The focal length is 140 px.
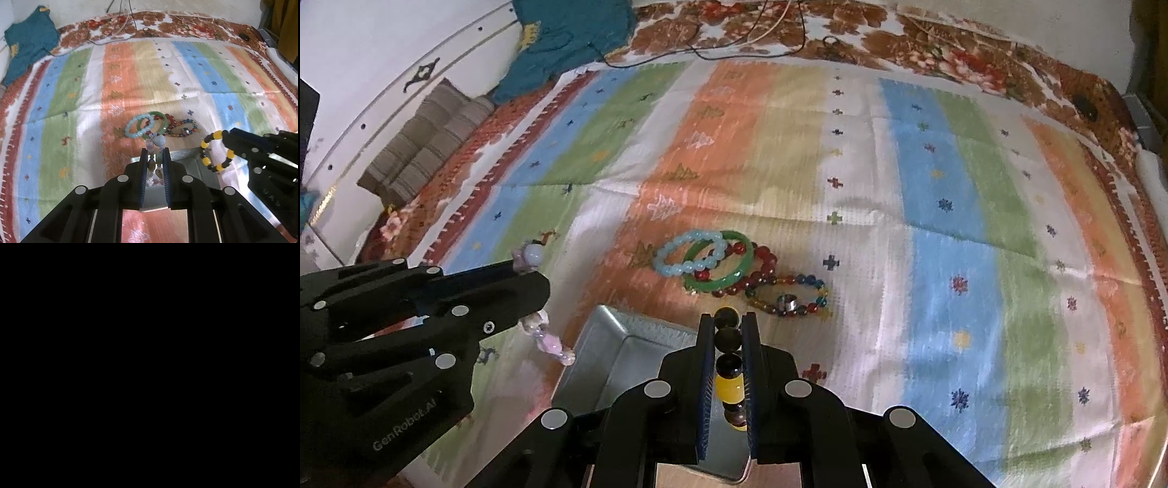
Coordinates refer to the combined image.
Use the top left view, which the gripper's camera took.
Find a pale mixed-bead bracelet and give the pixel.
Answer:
(159, 141)

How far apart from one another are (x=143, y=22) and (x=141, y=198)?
899 millimetres

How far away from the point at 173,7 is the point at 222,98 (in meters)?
0.812

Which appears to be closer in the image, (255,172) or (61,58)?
(255,172)

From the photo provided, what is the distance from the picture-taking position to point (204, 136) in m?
0.312

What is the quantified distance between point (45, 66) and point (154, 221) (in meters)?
0.727

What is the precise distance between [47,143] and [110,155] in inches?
7.36

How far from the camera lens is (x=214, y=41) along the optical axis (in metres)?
0.655

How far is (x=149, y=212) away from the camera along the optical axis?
22.1cm

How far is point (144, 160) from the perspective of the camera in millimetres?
100

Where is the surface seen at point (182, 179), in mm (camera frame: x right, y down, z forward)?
(19, 34, 75)

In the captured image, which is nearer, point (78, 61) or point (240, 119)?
point (240, 119)

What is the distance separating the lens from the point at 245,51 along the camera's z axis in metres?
0.645

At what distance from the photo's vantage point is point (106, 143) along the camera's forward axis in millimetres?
298

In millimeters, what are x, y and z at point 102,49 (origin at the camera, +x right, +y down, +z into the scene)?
(-210, -317, 529)

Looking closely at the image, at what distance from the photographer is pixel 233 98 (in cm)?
39.2

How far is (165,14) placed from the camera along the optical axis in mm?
718

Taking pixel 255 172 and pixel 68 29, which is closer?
pixel 255 172

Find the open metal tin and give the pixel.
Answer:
(188, 164)
